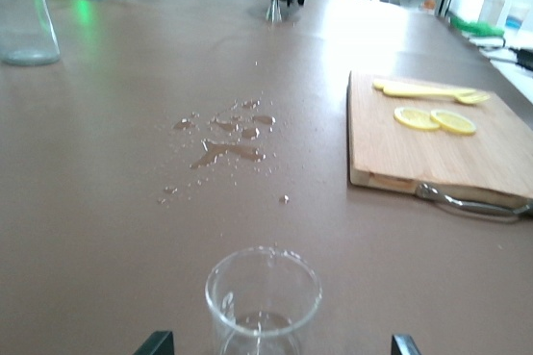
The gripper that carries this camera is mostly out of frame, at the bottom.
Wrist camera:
Q1. What is the lateral distance, with direction, from the gripper tips to the wooden cutting board at (481, 165)? A rough figure will do. Use a full sentence.
A1. The side offset from the fingertips to the wooden cutting board at (481, 165) works out to 7 inches right.

Q2. Still short of the wooden cutting board at (481, 165) after the jaws advance 10 inches straight ahead? Yes or no?
A2. No.

Q3. Should the arm shift up or down, in the image from its camera, to be aimed at the wooden cutting board at (481, 165)? Use a full sentence.
A3. In the wrist camera frame, the gripper points at the wooden cutting board at (481, 165) by going up.

